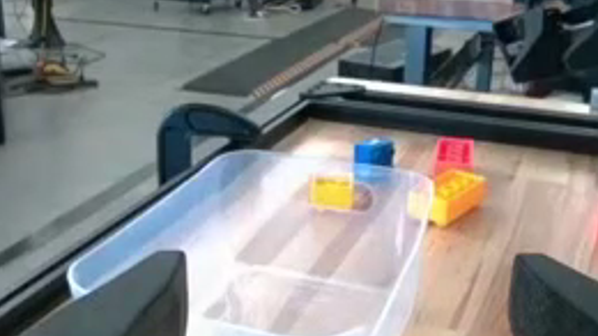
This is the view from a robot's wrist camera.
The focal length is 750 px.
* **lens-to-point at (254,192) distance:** 49.2 cm
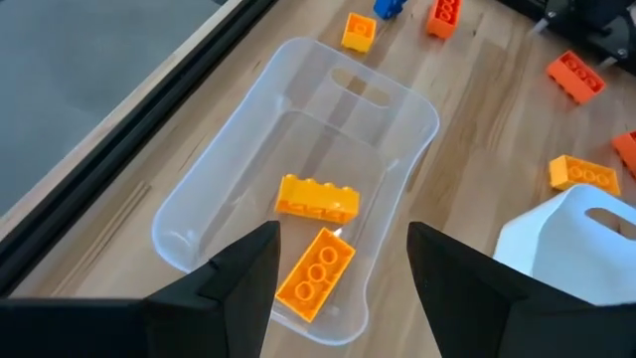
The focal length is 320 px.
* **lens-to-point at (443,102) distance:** 36.9 cm
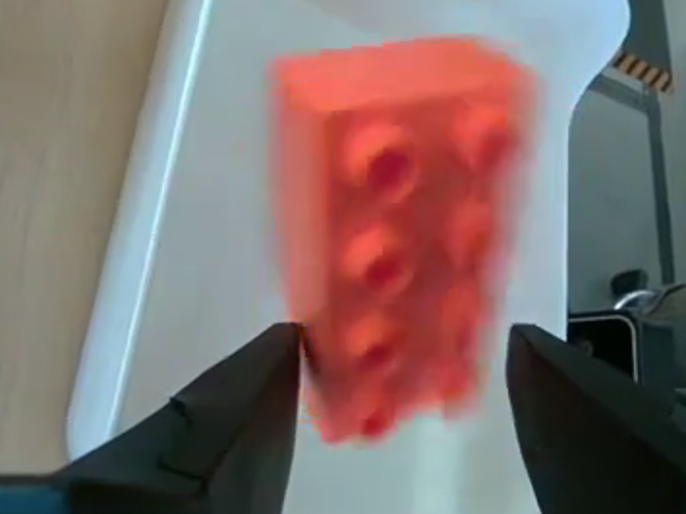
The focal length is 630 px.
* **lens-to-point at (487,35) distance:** 22.7 cm
